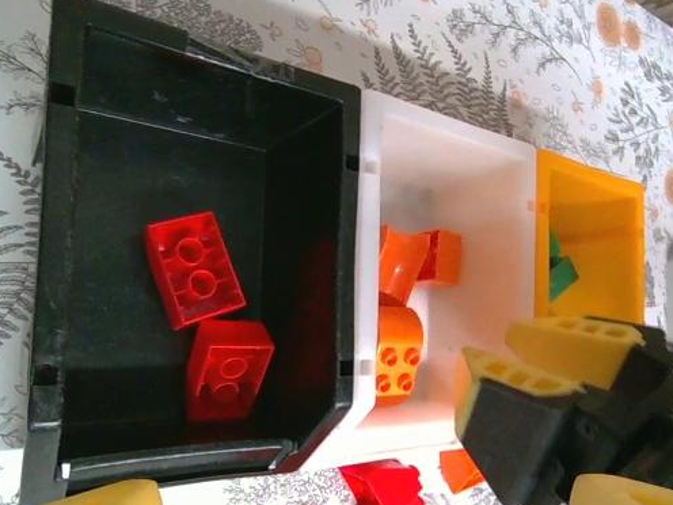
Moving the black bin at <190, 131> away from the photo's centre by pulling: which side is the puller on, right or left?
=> Left.
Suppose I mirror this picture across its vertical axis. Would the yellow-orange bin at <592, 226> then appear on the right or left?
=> Left.
